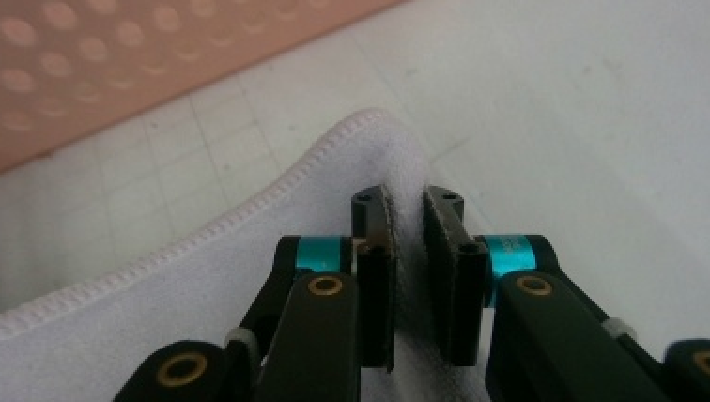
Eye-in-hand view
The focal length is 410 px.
| range to the surface at (455, 132) | 15.7 cm |
| the basket near (106, 57) depth estimate | 16.2 cm |
| less depth (the stitched towel near (151, 339) vs the surface at (213, 102)) | the stitched towel near (151, 339) |
| nearer the camera, the surface at (673, 339) or the surface at (671, 138) | the surface at (673, 339) |
| the surface at (207, 25) depth value | 16.7 cm |
| distance the basket near (106, 57) to the stitched towel near (151, 339) | 11.1 cm |
| measured depth of the surface at (618, 36) | 16.6 cm |
